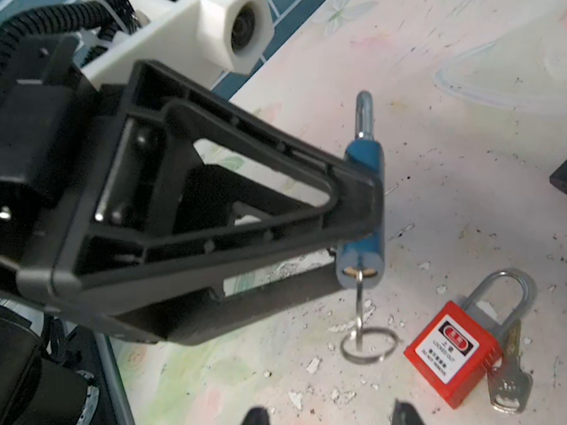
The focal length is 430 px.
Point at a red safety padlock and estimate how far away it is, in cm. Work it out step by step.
Position in the image: (454, 349)
Endpoints: (428, 381), (525, 273)
Span in the image = sqrt((525 - 428)**2 + (381 - 273)**2) = 145 px
Actual span ~ 9.1 cm
Distance from the camera = focal length * actual span / span in the image = 430 * 9.1 / 145 = 27.0 cm
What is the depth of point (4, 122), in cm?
10.7
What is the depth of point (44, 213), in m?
0.11
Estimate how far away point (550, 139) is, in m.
0.34
